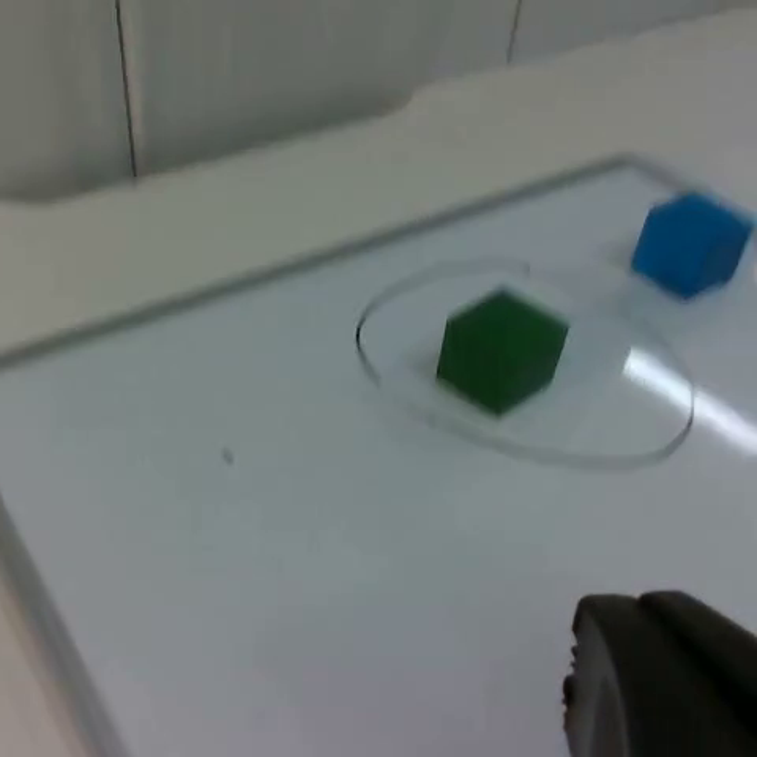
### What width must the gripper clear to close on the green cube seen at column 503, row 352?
73 mm, roughly.

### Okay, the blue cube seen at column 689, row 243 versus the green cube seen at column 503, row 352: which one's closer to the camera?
The closer one is the green cube.

